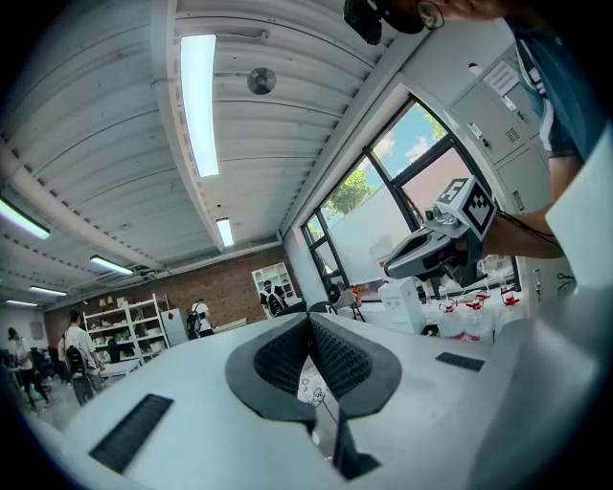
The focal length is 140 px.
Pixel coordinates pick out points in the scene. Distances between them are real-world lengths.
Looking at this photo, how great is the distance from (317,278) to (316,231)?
137.8cm

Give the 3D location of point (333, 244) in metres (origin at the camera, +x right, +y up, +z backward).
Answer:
(0.608, -0.062, -3.384)

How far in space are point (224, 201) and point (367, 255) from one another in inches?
112.50

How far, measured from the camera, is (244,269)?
439.9cm

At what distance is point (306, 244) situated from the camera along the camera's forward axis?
14.109ft

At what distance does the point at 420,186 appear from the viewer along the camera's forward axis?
1535 mm

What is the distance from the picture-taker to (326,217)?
3414mm

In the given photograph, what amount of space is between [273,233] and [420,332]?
4698mm

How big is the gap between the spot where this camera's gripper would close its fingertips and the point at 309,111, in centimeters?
213.3

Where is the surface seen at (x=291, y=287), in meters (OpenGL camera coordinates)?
(-0.545, -1.517, -4.641)

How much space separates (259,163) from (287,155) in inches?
17.97

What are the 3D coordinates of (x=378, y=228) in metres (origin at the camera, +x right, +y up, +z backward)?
(1.185, 0.230, -2.279)

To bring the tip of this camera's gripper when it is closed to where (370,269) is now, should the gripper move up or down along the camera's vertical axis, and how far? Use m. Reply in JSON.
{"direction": "down", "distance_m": 0.488}

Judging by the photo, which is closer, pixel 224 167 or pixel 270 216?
pixel 224 167

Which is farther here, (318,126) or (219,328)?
(219,328)

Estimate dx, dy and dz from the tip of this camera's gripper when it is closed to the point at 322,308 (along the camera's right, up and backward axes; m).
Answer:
(0.315, -1.472, -3.001)

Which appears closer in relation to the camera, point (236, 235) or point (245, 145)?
point (245, 145)

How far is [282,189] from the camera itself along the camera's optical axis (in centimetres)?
280.3

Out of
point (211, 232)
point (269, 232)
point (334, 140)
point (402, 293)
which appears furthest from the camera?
point (269, 232)

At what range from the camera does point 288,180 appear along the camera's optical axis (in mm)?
2634

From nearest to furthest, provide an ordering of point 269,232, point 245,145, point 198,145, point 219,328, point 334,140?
1. point 198,145
2. point 245,145
3. point 334,140
4. point 219,328
5. point 269,232

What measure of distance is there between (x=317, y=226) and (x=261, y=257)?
87.84 inches

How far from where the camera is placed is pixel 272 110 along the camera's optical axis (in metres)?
1.26

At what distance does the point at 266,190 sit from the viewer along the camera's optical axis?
2670 mm

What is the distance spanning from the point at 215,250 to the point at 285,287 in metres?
2.56

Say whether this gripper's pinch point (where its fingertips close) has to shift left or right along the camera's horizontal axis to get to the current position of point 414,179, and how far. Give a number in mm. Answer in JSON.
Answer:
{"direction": "right", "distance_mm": 1395}

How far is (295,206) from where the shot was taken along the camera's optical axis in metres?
3.50
